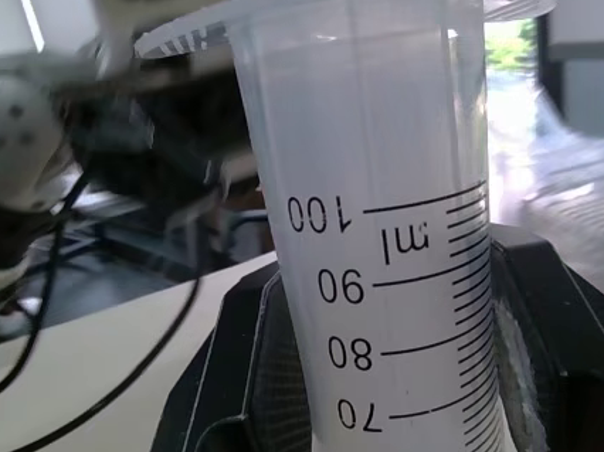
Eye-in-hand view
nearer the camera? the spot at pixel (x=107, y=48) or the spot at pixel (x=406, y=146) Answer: spot at pixel (x=406, y=146)
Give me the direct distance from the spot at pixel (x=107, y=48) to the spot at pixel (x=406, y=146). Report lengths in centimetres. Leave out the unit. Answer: 12
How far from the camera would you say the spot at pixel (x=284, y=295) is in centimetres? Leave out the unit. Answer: 8
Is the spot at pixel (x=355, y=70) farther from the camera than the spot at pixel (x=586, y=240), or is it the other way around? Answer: spot at pixel (x=586, y=240)
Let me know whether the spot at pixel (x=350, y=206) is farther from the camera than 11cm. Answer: no
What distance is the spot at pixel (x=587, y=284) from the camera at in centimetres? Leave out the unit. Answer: 7
